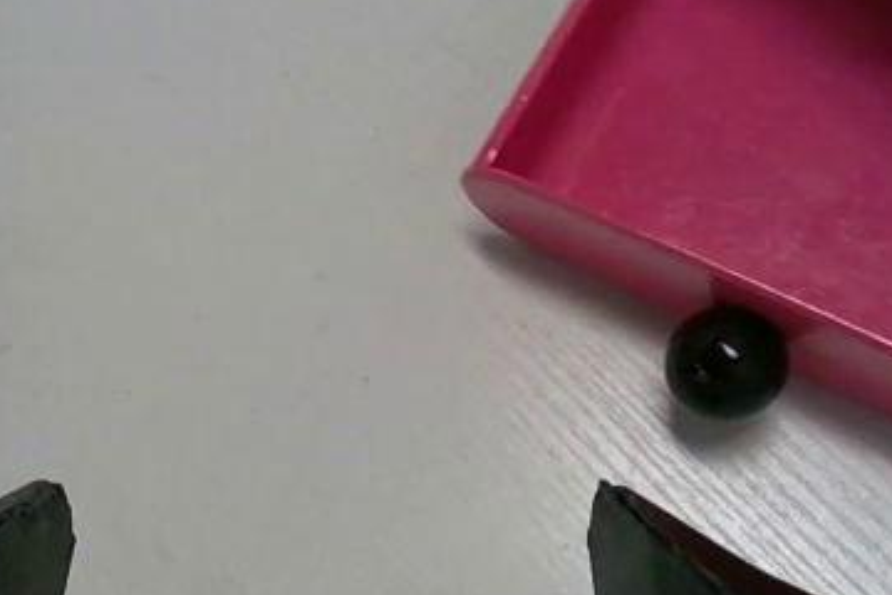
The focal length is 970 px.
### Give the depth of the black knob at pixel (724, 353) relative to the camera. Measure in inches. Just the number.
9.4

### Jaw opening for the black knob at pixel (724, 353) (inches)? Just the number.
1.1

